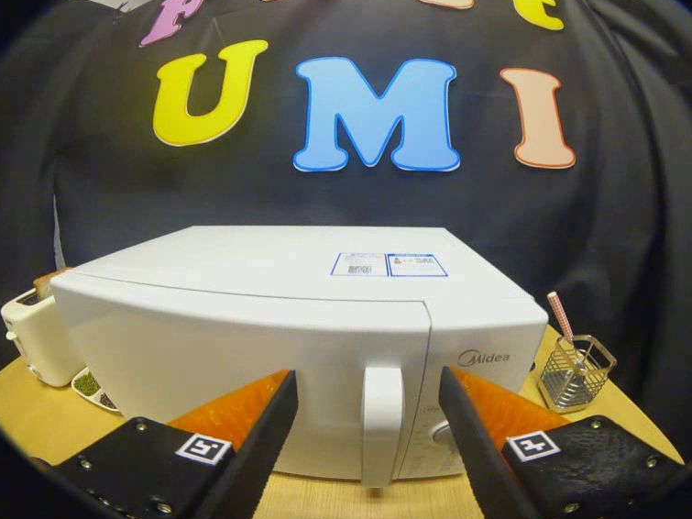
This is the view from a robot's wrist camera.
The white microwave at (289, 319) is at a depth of 14.2 cm.
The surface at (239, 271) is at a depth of 20.3 cm.
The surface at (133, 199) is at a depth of 63.3 cm.
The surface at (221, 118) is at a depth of 57.4 cm.
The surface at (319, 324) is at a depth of 14.0 cm.
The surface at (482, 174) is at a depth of 54.7 cm.
